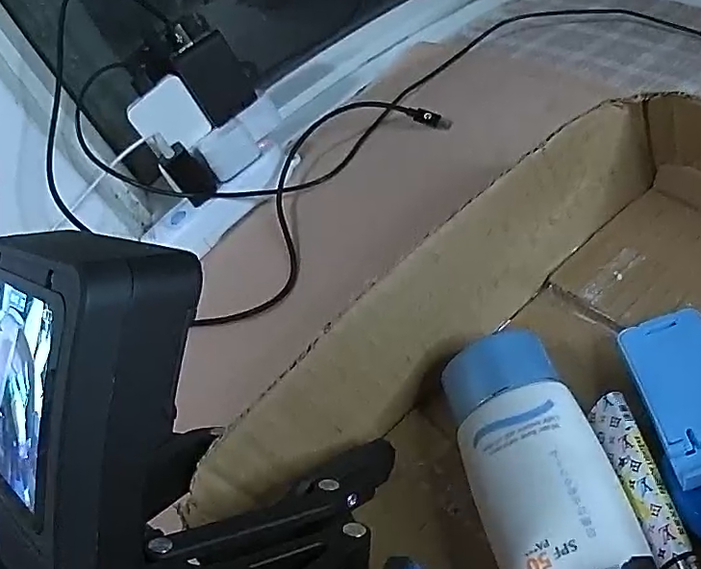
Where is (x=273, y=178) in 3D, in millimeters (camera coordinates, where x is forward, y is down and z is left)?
(429, -78, 58)

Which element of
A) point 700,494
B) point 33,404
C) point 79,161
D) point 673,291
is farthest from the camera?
point 79,161

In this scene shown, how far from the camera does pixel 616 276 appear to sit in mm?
241

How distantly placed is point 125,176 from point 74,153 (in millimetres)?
51

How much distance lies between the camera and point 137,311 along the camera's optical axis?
10.9cm

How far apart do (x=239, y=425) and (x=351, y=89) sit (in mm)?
359

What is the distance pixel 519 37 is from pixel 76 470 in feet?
1.526

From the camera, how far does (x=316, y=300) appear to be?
333mm

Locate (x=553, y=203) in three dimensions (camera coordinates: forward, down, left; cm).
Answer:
(24.6, -3.7, -8.5)

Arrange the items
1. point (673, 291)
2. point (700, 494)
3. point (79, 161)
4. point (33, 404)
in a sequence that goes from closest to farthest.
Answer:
point (33, 404), point (700, 494), point (673, 291), point (79, 161)

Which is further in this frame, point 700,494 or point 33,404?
point 700,494

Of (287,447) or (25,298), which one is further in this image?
(287,447)

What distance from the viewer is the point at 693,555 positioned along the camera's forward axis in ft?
0.461

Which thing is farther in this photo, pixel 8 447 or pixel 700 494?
pixel 700 494

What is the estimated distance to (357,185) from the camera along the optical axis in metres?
0.391

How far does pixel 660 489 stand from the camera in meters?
0.160

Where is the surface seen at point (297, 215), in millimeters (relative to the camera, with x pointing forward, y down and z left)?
(400, -47, 37)

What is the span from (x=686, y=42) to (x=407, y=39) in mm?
241

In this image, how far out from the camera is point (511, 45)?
1.476ft

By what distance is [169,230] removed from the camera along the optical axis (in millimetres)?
424

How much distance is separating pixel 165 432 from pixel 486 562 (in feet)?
0.428

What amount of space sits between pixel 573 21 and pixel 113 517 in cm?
48.3

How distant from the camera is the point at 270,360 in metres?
0.319
